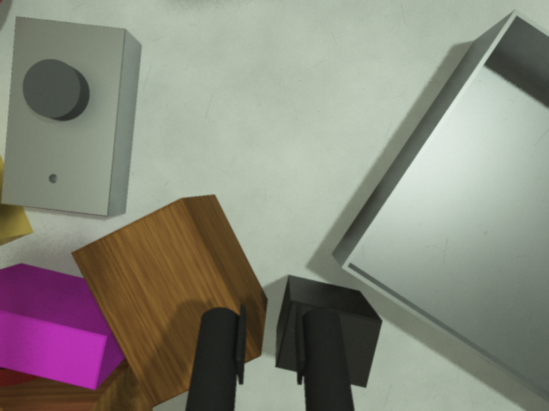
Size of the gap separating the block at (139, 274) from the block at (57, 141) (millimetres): 15 millimeters
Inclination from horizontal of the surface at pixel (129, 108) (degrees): 90 deg
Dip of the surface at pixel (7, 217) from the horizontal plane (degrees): 90 deg
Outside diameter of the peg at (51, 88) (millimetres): 31 millimeters
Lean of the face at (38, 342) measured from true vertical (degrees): 90 deg
